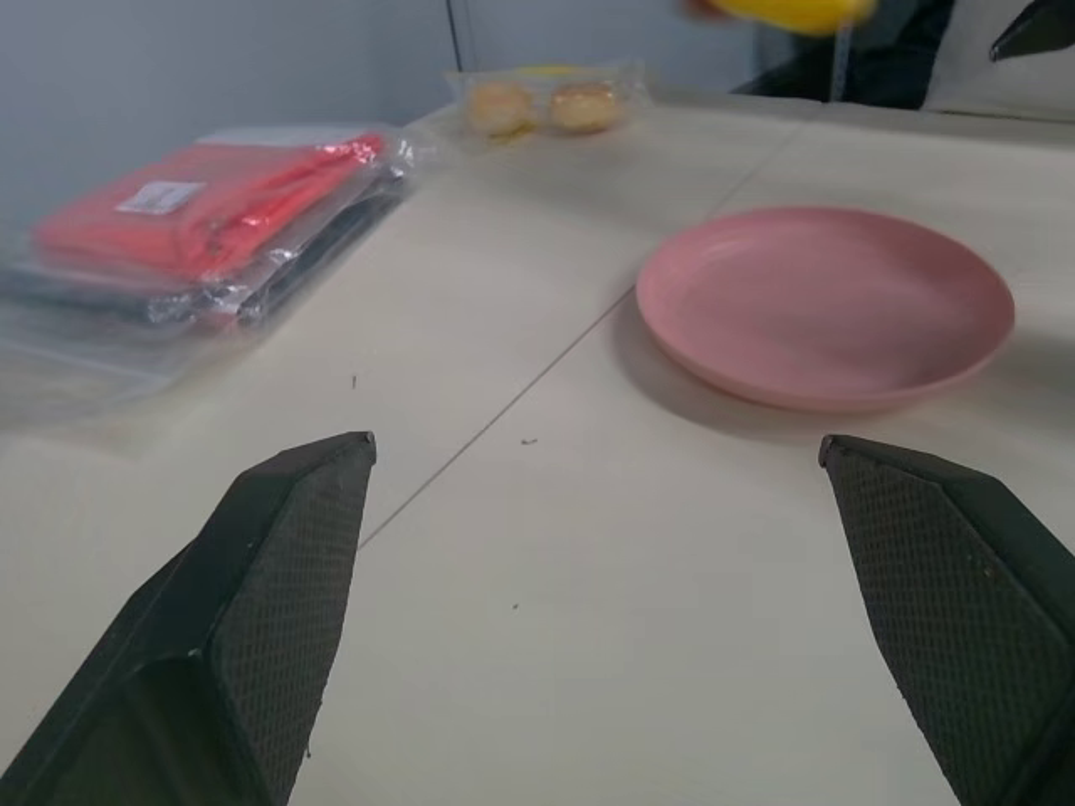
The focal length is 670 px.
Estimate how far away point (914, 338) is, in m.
0.347
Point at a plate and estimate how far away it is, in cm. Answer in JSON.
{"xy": [822, 304], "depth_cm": 38.0}
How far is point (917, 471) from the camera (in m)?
0.080
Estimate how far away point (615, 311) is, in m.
0.414
